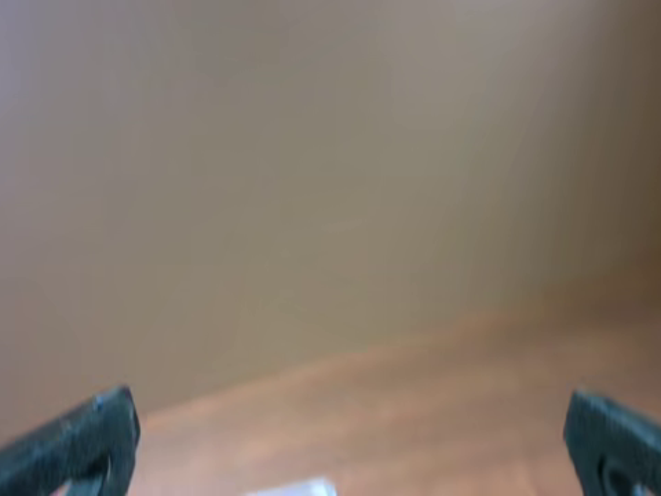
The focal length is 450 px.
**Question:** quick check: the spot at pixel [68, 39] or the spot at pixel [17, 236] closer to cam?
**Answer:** Between the spot at pixel [68, 39] and the spot at pixel [17, 236], the one that comes first in depth is the spot at pixel [68, 39].

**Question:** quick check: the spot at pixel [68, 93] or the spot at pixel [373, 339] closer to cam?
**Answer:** Between the spot at pixel [68, 93] and the spot at pixel [373, 339], the one that comes first in depth is the spot at pixel [68, 93].

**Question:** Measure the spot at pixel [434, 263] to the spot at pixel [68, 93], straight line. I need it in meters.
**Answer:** Measured point to point, the spot at pixel [434, 263] and the spot at pixel [68, 93] are 0.563 m apart.

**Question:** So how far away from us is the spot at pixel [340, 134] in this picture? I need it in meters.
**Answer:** The spot at pixel [340, 134] is at a depth of 0.618 m.

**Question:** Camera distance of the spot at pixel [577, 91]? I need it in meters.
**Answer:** Relative to the camera, the spot at pixel [577, 91] sits at a depth of 0.580 m.

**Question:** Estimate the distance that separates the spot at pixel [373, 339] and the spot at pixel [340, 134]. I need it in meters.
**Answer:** The 3D distance between the spot at pixel [373, 339] and the spot at pixel [340, 134] comes to 0.334 m.

